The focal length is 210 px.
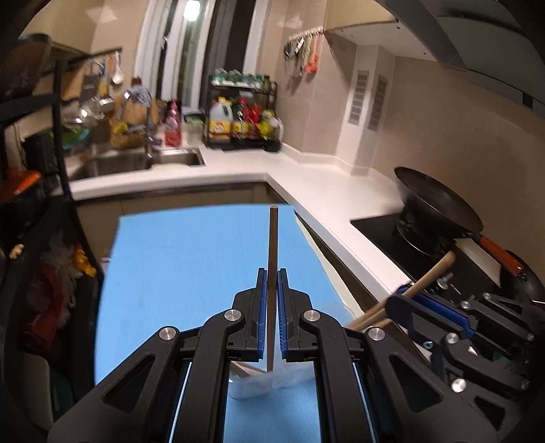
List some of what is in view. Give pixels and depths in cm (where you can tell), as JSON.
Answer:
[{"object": "black wok", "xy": [439, 208]}, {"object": "blue mat", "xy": [177, 259], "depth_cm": 43.2}, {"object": "white counter", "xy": [341, 201], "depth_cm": 70.3}, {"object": "clear plastic cup", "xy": [269, 385]}, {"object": "brown chopstick", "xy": [273, 245]}]

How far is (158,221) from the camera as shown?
53.5 centimetres

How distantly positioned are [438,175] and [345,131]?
523 millimetres

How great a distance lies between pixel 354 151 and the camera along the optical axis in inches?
37.21

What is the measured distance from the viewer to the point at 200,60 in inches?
37.66

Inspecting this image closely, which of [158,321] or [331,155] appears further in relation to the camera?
[331,155]

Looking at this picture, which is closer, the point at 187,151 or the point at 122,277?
the point at 122,277

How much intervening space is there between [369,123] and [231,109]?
2.393ft

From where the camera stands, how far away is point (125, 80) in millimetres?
754

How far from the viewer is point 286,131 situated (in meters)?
1.08

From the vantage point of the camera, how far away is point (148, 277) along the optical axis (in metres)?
0.37

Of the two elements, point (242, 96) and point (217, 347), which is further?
point (242, 96)

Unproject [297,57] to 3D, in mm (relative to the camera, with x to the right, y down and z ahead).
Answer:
(126, -856, 845)

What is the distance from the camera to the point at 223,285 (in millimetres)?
398

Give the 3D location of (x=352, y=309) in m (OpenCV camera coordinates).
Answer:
(0.165, 0.184, 0.386)

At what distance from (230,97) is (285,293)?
3.978 ft

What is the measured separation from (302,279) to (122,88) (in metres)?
1.31

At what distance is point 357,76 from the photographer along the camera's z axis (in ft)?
2.62
